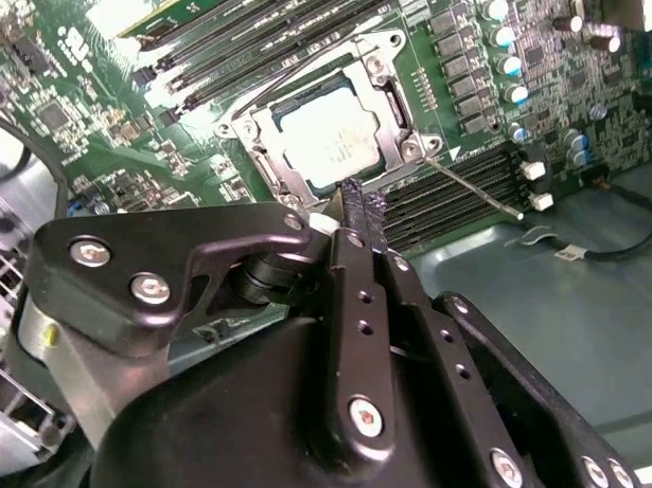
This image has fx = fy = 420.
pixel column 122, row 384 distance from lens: 6.6cm
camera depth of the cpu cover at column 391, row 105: 20.5cm
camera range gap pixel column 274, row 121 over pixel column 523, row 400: 11.3cm
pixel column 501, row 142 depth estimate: 22.2cm
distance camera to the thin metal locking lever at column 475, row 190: 22.8cm
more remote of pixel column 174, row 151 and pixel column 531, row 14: pixel column 174, row 151
